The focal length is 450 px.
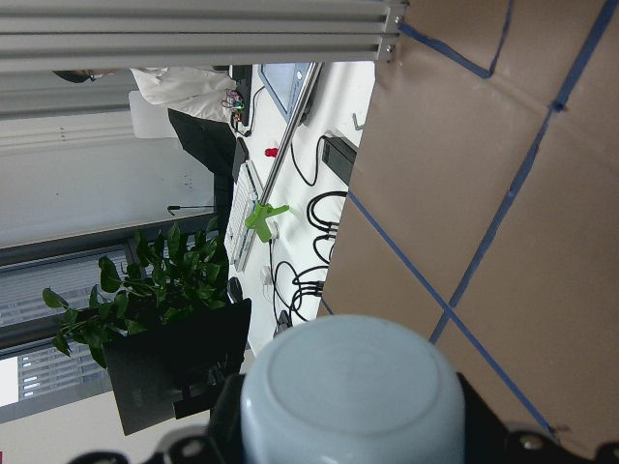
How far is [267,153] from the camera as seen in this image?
3.464ft

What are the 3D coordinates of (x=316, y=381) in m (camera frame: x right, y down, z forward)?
(0.001, 0.039, 0.118)

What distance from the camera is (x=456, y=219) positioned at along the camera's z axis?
0.484 m

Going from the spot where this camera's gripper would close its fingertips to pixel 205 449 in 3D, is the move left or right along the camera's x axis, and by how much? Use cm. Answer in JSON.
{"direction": "left", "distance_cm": 3.7}

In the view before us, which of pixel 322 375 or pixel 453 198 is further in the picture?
pixel 453 198

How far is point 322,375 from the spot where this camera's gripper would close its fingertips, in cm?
4.6

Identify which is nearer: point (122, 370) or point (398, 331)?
point (398, 331)

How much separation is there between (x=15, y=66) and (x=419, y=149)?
0.395 m

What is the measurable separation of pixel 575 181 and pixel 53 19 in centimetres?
43.1

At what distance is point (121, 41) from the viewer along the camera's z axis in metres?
0.379

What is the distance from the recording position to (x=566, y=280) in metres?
0.382

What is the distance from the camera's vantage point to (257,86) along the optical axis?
1096 mm

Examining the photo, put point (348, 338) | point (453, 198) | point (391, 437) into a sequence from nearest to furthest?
point (391, 437) → point (348, 338) → point (453, 198)

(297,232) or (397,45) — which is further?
(297,232)

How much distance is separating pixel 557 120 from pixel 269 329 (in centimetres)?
112.6

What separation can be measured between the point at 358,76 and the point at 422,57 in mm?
253

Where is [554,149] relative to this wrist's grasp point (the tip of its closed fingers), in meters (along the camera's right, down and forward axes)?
(0.188, -0.126, 0.209)

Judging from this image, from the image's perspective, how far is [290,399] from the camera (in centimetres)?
11.2

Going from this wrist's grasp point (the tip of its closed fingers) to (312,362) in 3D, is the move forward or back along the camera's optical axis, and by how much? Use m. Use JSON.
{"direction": "back", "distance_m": 0.036}

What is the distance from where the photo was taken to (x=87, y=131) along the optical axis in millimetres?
3307

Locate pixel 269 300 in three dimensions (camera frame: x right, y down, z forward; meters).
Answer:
(-0.124, 0.200, 1.321)

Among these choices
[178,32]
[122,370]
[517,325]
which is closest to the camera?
[178,32]

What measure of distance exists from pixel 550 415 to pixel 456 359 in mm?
121

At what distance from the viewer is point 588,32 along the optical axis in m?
0.329

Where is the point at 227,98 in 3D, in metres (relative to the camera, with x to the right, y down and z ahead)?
(-0.240, -0.384, 1.290)

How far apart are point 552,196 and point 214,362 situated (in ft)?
3.024

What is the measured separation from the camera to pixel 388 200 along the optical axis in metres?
0.588
